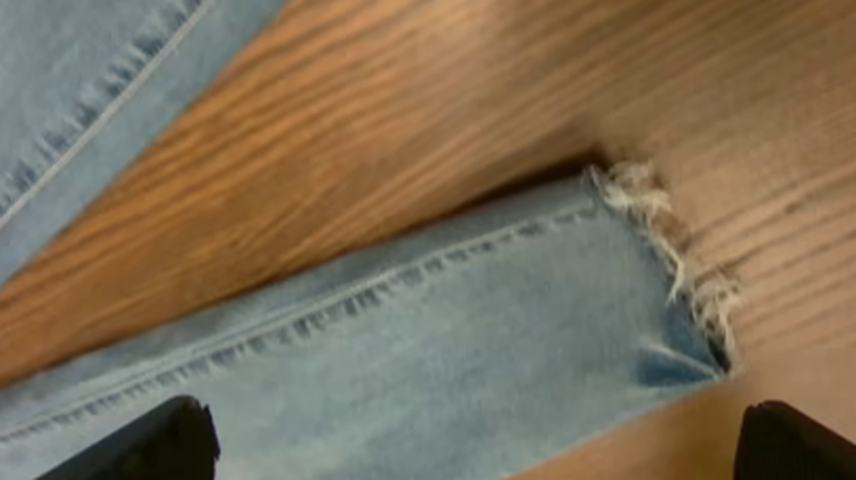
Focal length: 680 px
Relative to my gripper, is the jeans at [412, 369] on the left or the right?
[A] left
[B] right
A

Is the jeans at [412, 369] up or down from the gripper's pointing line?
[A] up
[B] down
B

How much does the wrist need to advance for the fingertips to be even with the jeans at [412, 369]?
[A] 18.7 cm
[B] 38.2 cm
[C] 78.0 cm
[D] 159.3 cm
A

